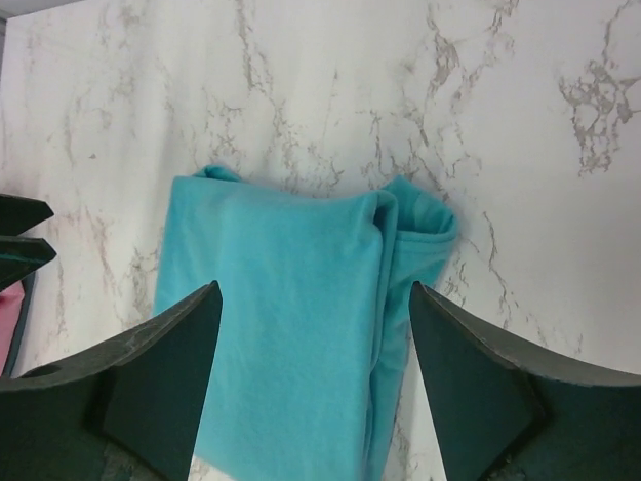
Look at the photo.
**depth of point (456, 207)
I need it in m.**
Maybe 0.216m.

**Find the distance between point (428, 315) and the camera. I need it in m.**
About 0.125m.

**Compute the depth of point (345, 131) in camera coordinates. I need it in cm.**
I'd say 25.6cm.

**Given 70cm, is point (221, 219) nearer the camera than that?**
Yes.

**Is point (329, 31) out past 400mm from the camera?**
No.

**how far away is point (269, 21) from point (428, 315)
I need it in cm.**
Close to 26.1cm.

